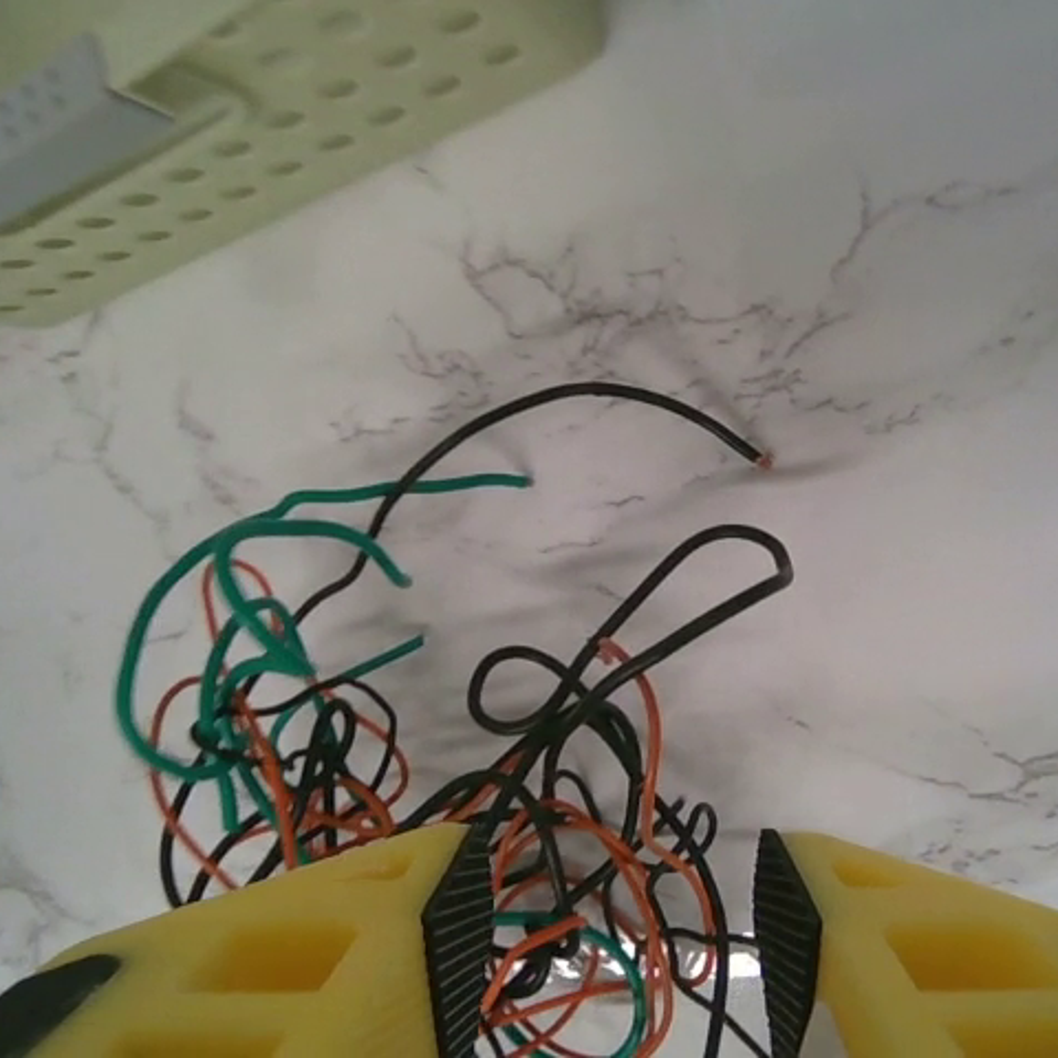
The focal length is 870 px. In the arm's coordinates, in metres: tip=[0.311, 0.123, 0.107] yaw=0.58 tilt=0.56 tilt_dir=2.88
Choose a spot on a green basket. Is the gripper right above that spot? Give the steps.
Green basket: at (102, 142)
Going straight down, the gripper lands at: (806, 685)
Offset right in the picture ~ -0.104 m
Offset up in the picture ~ 0.100 m
Picture right, in the arm's axes = (cos(yaw), sin(yaw)) = (cos(0.58), sin(0.58)) = (0.836, 0.548)
Picture up, in the arm's axes = (-sin(yaw), cos(yaw)) = (-0.548, 0.836)
Move = offset right * picture right + offset up * picture up = -0.104 * (0.836, 0.548) + 0.100 * (-0.548, 0.836) = (-0.142, 0.027) m
Target = tip + move = (0.311, 0.123) + (-0.142, 0.027) = (0.169, 0.150) m
Distance to move = sqrt((-0.142)**2 + 0.027**2) = 0.145 m
Lined up (within 0.02 m)? 0.145 >= 0.02, so no
